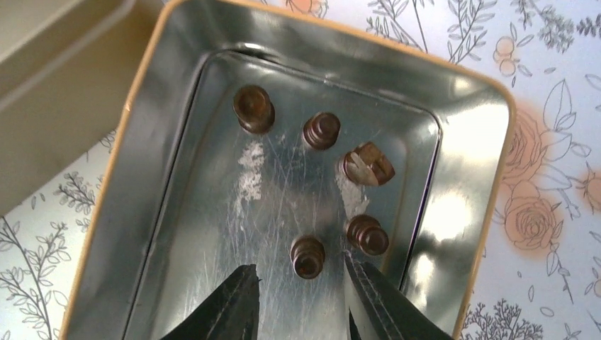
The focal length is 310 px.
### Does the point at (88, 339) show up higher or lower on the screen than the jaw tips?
lower

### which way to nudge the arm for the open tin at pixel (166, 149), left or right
left

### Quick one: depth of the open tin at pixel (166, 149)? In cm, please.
12.8

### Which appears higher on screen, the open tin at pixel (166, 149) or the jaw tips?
the open tin at pixel (166, 149)

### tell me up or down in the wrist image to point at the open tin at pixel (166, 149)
up

